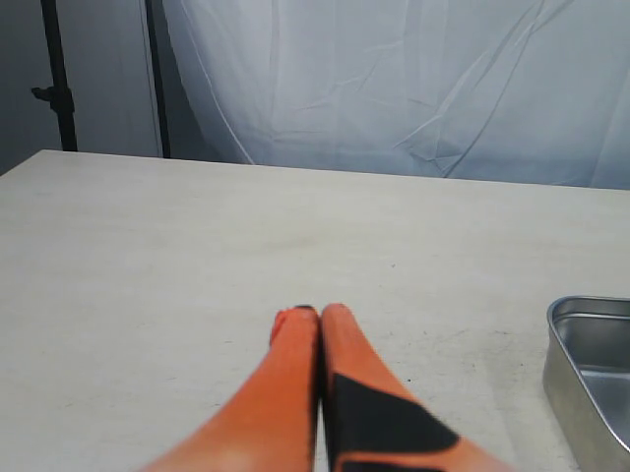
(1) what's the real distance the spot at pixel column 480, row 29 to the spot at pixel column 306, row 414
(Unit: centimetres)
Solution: 65.7
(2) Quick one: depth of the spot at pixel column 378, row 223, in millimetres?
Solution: 550
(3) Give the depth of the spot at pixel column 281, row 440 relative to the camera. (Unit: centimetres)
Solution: 6.5
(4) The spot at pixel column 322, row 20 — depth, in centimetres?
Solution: 63.2
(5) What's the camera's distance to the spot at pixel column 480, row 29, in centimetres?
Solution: 63.1
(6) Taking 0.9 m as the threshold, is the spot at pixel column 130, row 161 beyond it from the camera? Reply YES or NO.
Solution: NO
